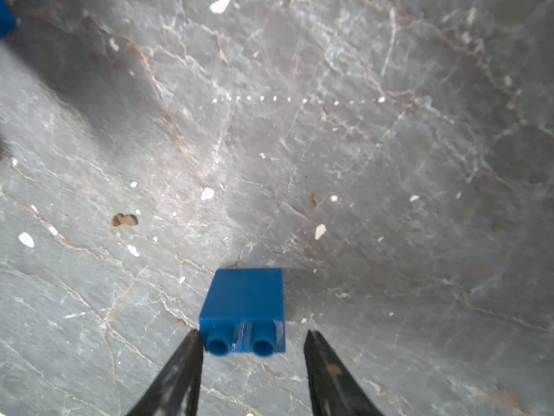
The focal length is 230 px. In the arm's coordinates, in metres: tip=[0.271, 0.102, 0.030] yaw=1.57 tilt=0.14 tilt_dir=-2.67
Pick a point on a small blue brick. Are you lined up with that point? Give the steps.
Small blue brick: at (242, 299)
Where the gripper would land: (258, 341)
Error right in the picture ~ -0.007 m
Error up in the picture ~ 0.015 m
Picture right, in the arm's axes = (cos(yaw), sin(yaw)) = (cos(1.57), sin(1.57)) = (0.001, 1.000)
Picture up, in the arm's axes = (-sin(yaw), cos(yaw)) = (-1.000, 0.001)
Move = error right * picture right + error up * picture up = -0.007 * (0.001, 1.000) + 0.015 * (-1.000, 0.001) = (-0.015, -0.007) m
Target = tip + move = (0.271, 0.102) + (-0.015, -0.007) = (0.256, 0.095) m
Distance to move = sqrt((-0.015)**2 + (-0.007)**2) = 0.017 m
Lined up (within 0.02 m)? 0.017 < 0.02, so yes
